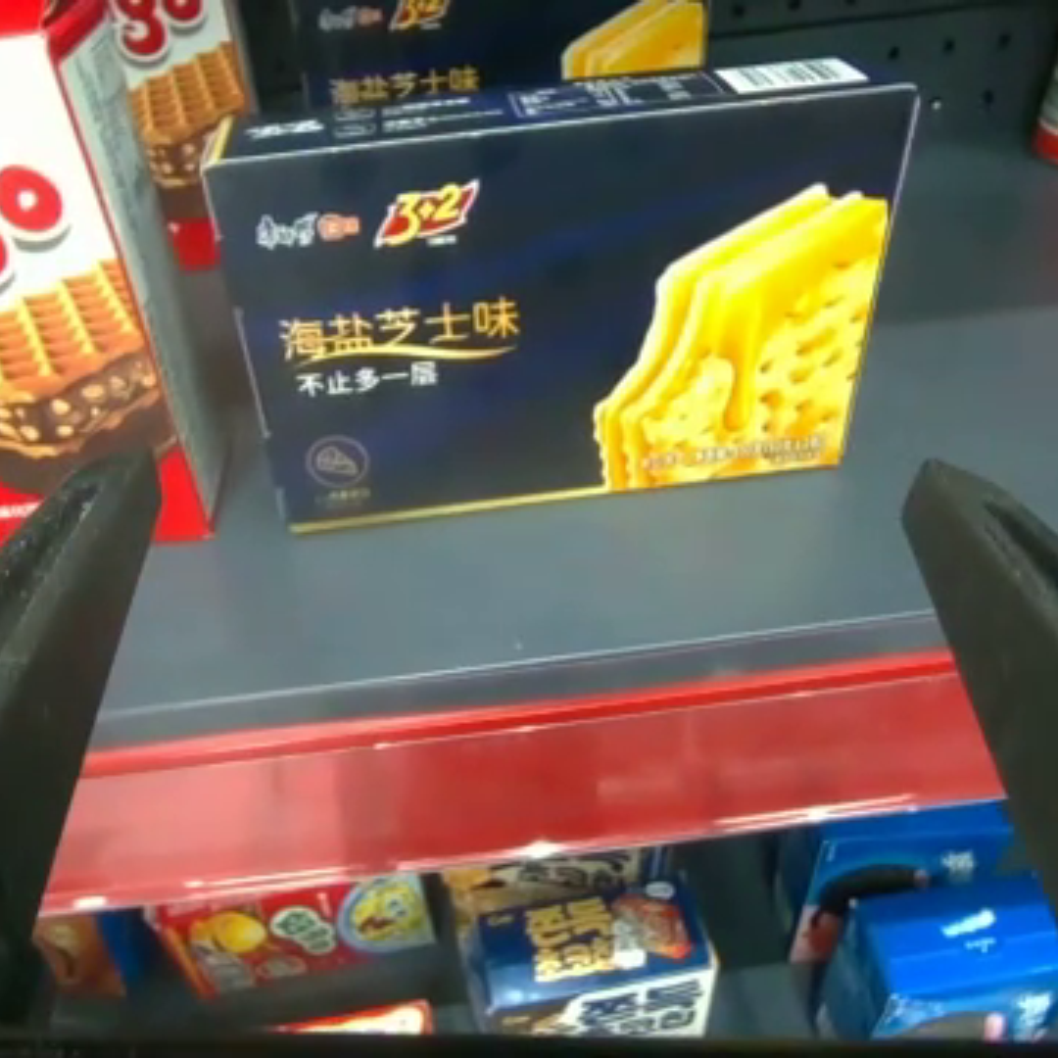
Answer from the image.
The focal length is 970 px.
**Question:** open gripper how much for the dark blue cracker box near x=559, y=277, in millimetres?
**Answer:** 98

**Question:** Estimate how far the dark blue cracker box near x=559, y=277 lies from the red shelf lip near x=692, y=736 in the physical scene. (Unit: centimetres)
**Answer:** 10.7

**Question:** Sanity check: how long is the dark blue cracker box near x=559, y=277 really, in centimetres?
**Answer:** 14.9

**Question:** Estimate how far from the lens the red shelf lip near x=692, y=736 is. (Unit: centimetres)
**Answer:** 21.4

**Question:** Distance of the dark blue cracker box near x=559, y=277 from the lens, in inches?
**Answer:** 8.5

